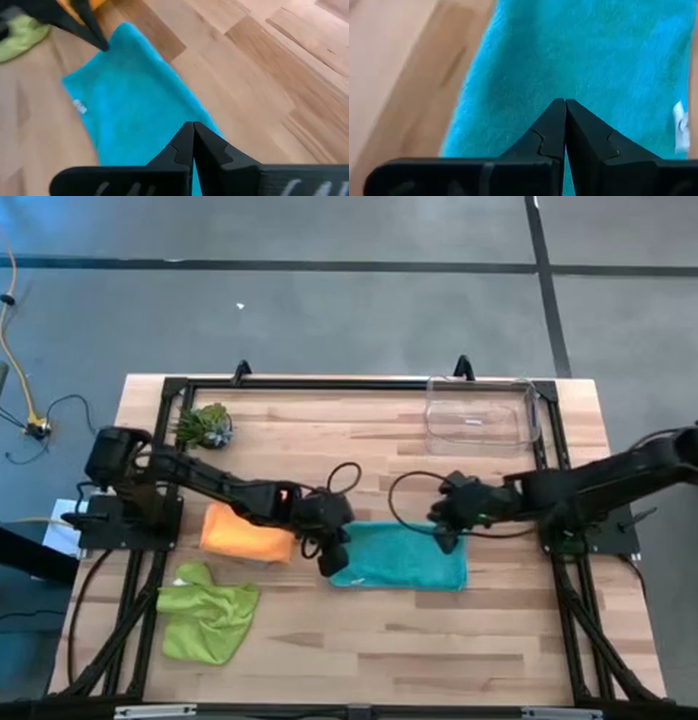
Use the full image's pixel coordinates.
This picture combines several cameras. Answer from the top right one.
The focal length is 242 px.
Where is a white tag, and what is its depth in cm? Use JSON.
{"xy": [681, 126], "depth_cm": 16.1}
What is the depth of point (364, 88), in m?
0.123
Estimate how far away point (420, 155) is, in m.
0.122
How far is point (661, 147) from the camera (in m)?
0.153
